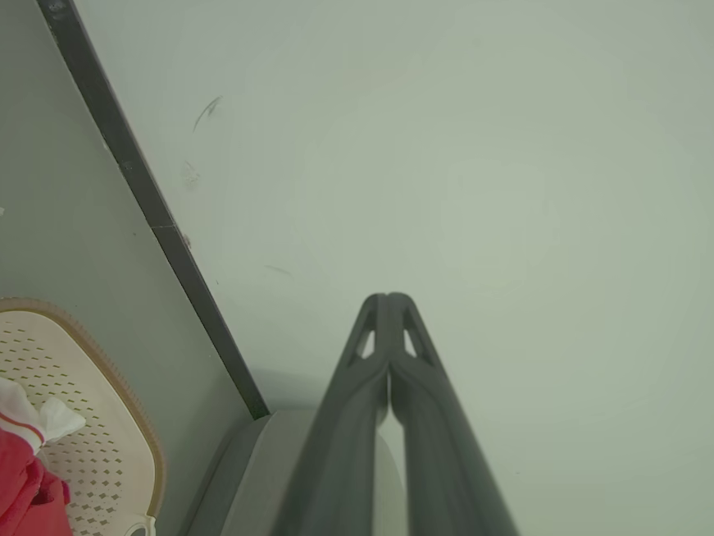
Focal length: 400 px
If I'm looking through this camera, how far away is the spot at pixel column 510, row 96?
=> 17.3 inches
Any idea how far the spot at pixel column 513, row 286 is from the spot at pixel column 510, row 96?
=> 10.8 inches
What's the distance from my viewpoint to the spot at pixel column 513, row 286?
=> 23.0 inches
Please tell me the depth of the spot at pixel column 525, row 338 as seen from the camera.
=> 25.0 inches
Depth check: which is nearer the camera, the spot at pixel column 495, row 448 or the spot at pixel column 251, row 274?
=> the spot at pixel column 251, row 274
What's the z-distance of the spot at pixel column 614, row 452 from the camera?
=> 29.2 inches
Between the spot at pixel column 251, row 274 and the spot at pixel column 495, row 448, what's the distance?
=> 23.4 inches
